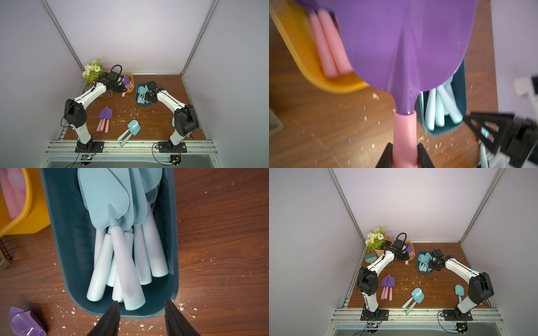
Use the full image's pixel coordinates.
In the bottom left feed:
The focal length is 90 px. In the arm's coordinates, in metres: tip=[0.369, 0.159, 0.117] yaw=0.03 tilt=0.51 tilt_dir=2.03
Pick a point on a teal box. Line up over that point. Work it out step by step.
Teal box: pixel (65, 240)
Where the gripper would land: (147, 286)
Offset right in the picture ≈ -0.120 m
Offset up in the picture ≈ 0.066 m
Picture right, in the arm's axes = (cos(yaw), sin(yaw)) = (cos(0.03), sin(0.03)) = (1.000, 0.030)
Picture up, in the arm's axes = (-sin(yaw), cos(yaw)) = (-0.030, 1.000)
Move = offset right × picture right + offset up × picture up = -0.120 × (1.000, 0.030) + 0.066 × (-0.030, 1.000) = (-0.122, 0.062) m
New position = tip + move = (0.369, 0.159) + (-0.122, 0.062) = (0.247, 0.221) m
Length of the move = √((-0.122)² + 0.062²) = 0.137 m
Lined up before the move (within 0.02 m)? 0.137 ≥ 0.02, so no
